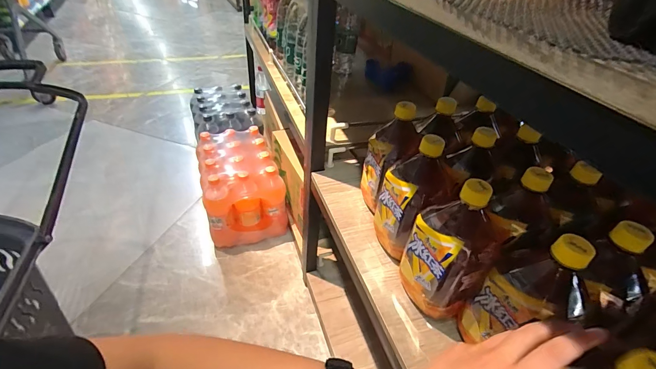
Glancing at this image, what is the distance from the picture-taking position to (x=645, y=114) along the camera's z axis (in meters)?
0.144

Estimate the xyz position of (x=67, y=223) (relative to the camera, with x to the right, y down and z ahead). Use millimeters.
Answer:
(-890, 133, 1139)

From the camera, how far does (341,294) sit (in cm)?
87.4

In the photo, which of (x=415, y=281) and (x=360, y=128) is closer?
(x=415, y=281)

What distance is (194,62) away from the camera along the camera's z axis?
2494mm

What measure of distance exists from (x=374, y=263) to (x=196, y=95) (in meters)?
1.195

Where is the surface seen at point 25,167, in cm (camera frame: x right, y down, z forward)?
(-127.6, -7.4, 140.5)

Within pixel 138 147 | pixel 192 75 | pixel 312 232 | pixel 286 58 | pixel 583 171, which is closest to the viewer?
pixel 583 171

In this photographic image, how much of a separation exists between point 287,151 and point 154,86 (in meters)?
1.737

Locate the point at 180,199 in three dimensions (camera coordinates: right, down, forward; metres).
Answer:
(-0.561, 0.058, 1.263)

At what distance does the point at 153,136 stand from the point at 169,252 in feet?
2.611

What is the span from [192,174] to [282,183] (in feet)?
1.992

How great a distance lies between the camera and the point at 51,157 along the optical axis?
142.3cm

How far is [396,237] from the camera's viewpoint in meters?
0.502

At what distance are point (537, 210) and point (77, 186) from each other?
60.51 inches

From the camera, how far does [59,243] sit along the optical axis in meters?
1.062

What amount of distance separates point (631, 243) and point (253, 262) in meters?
0.892

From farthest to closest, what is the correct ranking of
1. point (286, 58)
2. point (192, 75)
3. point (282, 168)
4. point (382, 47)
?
point (192, 75) > point (382, 47) > point (282, 168) > point (286, 58)

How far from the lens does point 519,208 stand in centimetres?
42.2

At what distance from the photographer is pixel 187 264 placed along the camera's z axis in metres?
1.006

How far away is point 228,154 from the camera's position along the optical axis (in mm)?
1040

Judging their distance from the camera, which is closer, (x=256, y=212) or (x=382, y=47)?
(x=256, y=212)

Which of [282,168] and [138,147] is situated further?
[138,147]
